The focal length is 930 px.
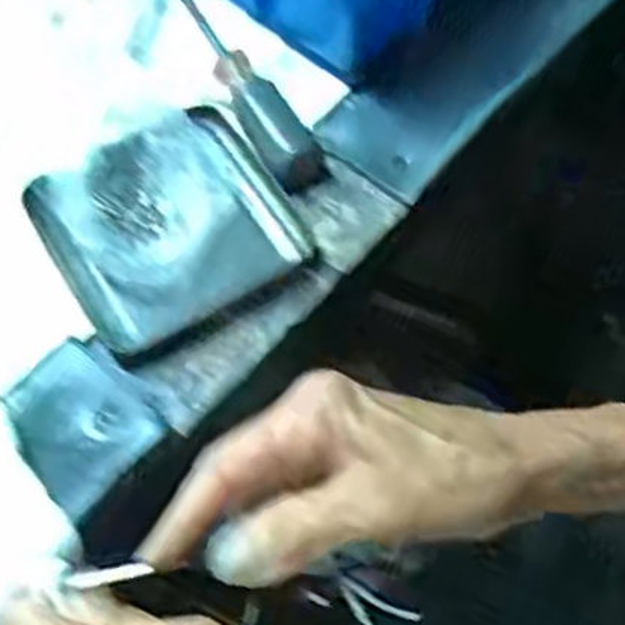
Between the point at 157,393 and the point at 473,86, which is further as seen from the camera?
the point at 473,86

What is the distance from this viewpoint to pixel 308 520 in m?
0.295

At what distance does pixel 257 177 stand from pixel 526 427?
0.161m

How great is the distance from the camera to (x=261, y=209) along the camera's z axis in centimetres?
39.3

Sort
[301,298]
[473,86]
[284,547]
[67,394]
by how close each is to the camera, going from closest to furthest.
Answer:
[284,547] < [67,394] < [301,298] < [473,86]

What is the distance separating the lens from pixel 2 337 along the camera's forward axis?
428 mm

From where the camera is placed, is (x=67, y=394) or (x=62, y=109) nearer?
(x=67, y=394)

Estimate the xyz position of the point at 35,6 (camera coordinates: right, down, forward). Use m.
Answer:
(-0.136, -0.150, 0.447)

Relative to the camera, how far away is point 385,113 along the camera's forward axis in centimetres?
42.7

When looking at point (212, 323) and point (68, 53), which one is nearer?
point (212, 323)

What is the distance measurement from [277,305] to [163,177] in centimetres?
7.4

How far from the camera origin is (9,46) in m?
0.440

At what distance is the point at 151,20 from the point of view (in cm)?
44.2

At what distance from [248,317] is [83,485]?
0.095 metres

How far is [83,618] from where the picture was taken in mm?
304

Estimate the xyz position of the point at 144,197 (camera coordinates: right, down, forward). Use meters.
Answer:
(-0.073, -0.050, 0.397)

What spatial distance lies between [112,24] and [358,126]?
0.427ft

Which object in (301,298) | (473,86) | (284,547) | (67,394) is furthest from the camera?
(473,86)

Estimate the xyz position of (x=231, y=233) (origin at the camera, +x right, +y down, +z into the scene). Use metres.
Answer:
(-0.034, -0.033, 0.388)

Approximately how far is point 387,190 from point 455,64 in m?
0.067

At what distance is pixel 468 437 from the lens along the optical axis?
11.79 inches

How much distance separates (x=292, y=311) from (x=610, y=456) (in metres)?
0.135

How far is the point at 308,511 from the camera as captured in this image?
0.295 m
